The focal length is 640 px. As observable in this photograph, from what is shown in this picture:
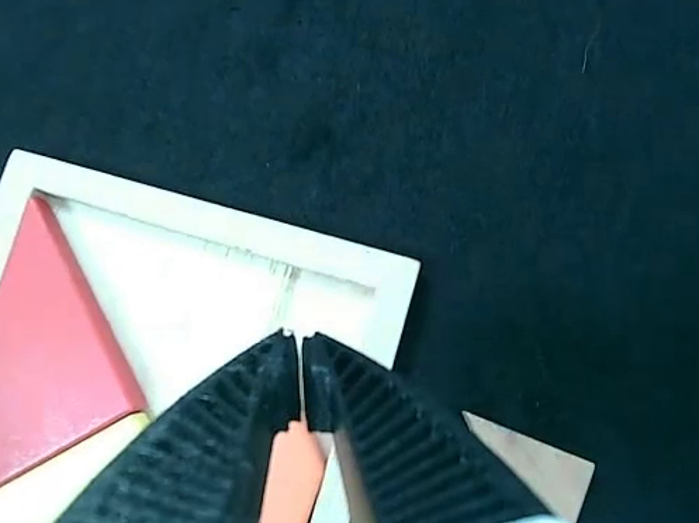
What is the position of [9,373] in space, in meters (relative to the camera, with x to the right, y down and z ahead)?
(-0.094, 0.031, 0.177)

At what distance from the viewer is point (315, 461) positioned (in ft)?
0.552

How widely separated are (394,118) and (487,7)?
0.139ft

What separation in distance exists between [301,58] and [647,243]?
0.362 feet

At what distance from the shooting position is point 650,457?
0.165 m

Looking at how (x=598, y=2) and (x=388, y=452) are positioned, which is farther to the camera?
(x=598, y=2)

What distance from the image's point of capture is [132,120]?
19.0 cm

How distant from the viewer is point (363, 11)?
7.44 inches

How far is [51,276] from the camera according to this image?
179 millimetres

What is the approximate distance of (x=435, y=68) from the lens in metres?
0.184

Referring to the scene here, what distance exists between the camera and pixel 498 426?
164 mm

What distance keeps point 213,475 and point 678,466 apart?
0.421 ft

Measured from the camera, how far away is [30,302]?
17.9 cm

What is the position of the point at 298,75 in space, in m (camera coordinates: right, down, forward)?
(-0.015, -0.055, 0.188)

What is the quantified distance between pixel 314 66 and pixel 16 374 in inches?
4.74

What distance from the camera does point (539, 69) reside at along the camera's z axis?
0.182 m

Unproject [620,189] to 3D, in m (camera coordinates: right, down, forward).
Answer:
(0.074, -0.020, 0.175)

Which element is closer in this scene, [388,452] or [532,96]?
[388,452]

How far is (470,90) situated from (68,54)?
12.1cm

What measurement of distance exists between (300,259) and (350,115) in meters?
0.045
